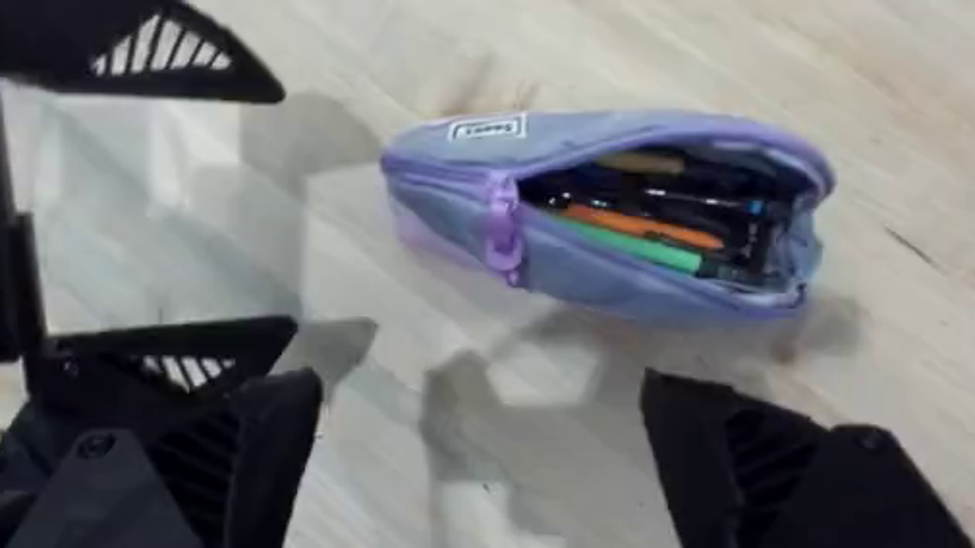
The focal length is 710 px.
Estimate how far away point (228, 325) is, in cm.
30.2
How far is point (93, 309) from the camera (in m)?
0.451
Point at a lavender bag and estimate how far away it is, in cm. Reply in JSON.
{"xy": [622, 143], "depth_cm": 29.4}
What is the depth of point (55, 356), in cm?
25.7
